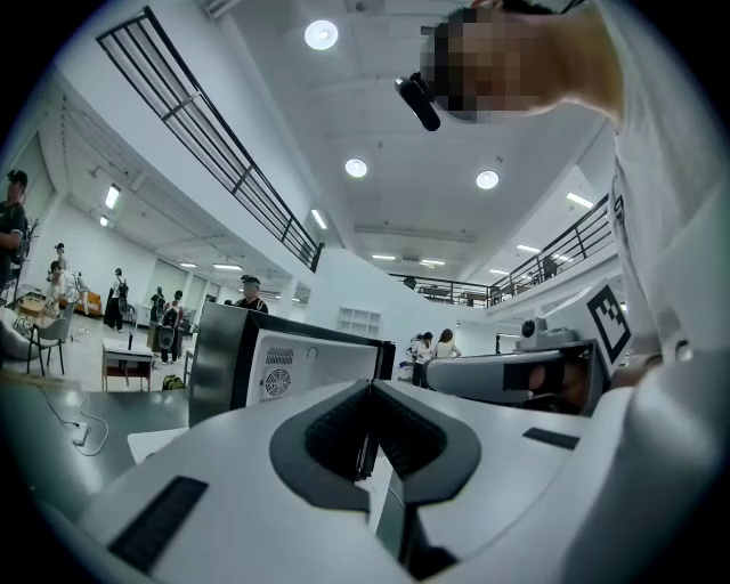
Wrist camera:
### Give me the depth of the spot at pixel 267,160.
[A] 8.8 m [B] 16.5 m [C] 4.7 m [D] 2.5 m
D

### Less than 1.8 m between the lens and the spot at pixel 494,216?
[A] Yes [B] No
B

### i need the depth for the spot at pixel 272,293
[A] 2.0 m [B] 4.7 m [C] 3.0 m
B

### In three-dimensional space, how far apart are the spot at pixel 363,202 and the spot at pixel 406,154?
[A] 1.9 m [B] 1.1 m
A

### Compute the depth of the spot at pixel 363,202 in camera coordinates.
[A] 7.1 m [B] 10.8 m [C] 16.3 m [D] 4.7 m
D

